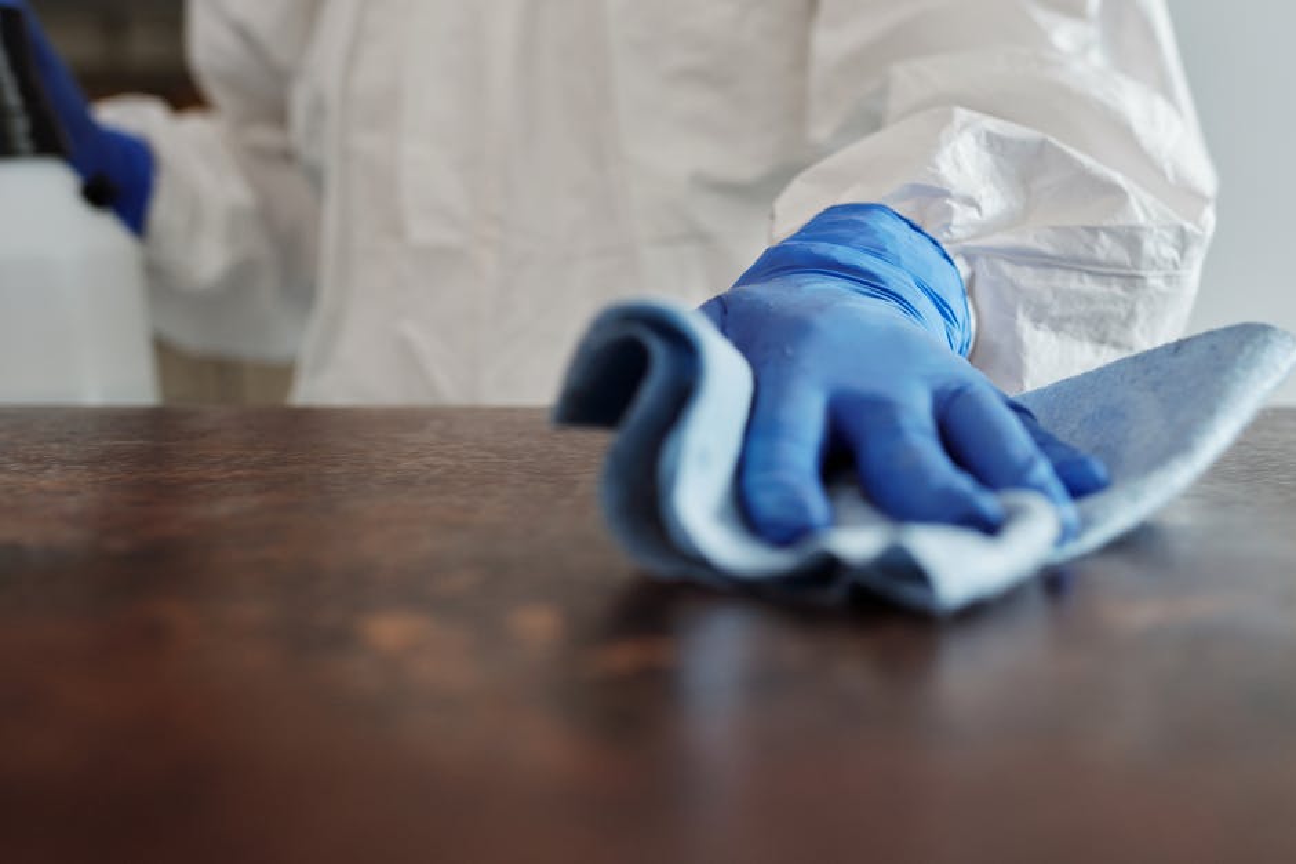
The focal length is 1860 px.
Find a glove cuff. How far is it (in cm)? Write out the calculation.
Location: (877, 266)
Endpoints: (793, 236), (968, 301)
Size in the image = sqrt((968 - 793)**2 + (301 - 236)**2) = 187 px
Physical size ~ 9.0 cm
Depth = focal length * physical size / size in the image = 1860 * 9.0 / 187 = 89.5 cm
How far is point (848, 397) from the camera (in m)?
0.62
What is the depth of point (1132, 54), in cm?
115.5
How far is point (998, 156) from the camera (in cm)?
105.3
